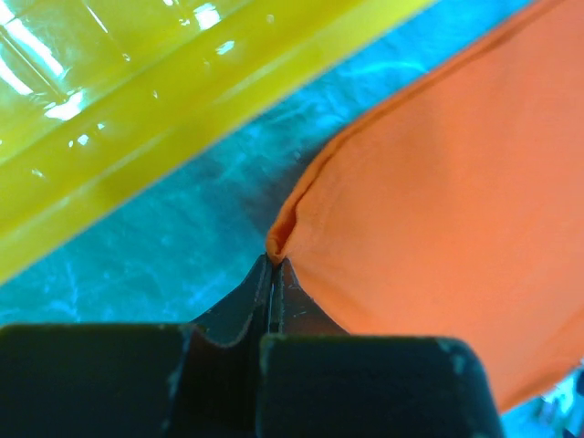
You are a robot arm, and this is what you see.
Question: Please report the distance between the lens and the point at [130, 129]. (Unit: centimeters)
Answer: 13.9

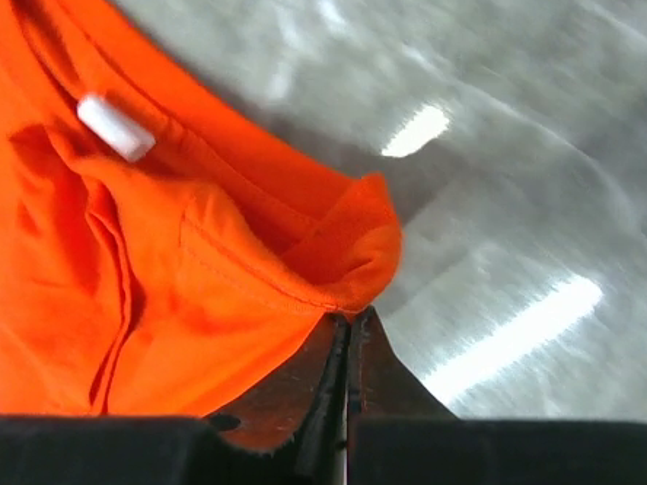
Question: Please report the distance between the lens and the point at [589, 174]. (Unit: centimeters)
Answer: 15.5

